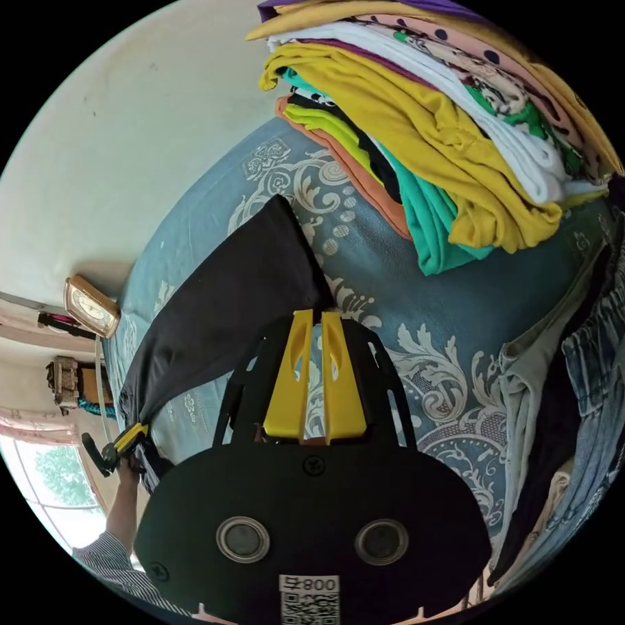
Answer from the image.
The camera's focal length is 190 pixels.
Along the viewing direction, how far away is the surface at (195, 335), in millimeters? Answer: Depth: 263 millimeters.
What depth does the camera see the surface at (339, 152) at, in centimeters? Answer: Looks like 15.7 centimeters.
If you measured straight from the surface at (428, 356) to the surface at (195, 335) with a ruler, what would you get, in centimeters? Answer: Straight line: 30.2 centimeters.
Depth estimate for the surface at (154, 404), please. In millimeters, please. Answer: Roughly 320 millimeters from the viewpoint.
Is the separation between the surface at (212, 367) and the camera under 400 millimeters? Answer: Yes.
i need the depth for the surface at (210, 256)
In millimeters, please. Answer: 272 millimeters, roughly.
